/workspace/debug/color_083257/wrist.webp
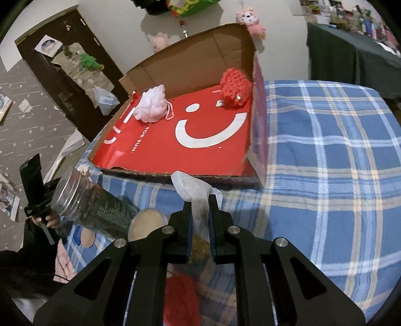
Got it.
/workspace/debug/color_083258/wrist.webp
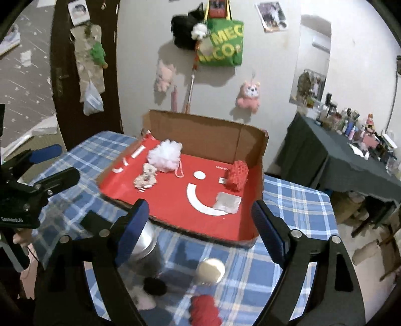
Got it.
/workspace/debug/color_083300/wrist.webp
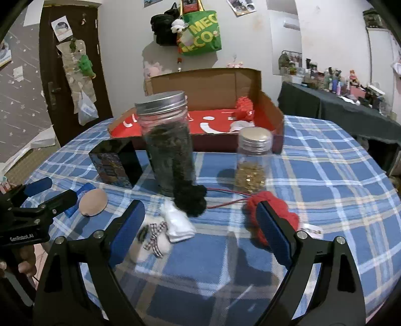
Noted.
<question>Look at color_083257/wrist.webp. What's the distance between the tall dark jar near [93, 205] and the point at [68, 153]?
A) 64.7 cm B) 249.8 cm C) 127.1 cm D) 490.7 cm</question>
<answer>C</answer>
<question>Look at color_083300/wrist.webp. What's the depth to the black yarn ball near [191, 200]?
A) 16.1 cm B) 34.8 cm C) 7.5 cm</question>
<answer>A</answer>
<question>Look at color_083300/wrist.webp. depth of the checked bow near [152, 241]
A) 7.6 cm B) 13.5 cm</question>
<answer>B</answer>
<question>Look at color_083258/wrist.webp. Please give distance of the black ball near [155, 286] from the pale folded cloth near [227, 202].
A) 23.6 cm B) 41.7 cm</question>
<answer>A</answer>
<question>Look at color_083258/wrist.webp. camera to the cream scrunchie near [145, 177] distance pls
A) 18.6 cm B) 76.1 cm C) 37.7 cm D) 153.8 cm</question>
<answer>C</answer>
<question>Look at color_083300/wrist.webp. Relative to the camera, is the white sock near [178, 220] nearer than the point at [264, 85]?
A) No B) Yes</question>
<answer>B</answer>
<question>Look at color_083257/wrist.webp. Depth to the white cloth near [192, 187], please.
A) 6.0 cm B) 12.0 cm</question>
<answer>B</answer>
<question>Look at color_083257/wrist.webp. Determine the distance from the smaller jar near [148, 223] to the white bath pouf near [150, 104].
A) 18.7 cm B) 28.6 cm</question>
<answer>B</answer>
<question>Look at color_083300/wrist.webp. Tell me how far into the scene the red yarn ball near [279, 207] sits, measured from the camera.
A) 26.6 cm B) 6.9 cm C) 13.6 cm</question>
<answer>C</answer>
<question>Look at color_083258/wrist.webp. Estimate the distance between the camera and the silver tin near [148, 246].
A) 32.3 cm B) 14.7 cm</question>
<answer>B</answer>
